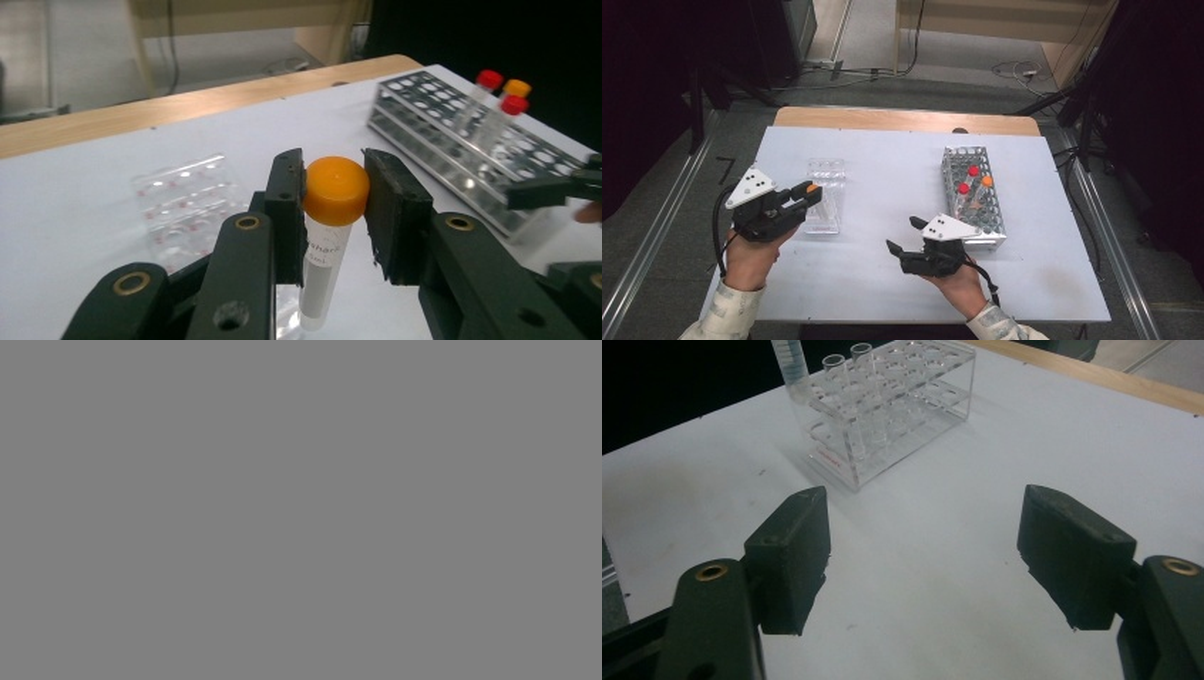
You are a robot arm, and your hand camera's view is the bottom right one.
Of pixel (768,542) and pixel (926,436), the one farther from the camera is pixel (926,436).
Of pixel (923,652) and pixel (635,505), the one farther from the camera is pixel (635,505).
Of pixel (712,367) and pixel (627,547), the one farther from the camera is pixel (712,367).
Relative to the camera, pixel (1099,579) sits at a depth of 7 centimeters.
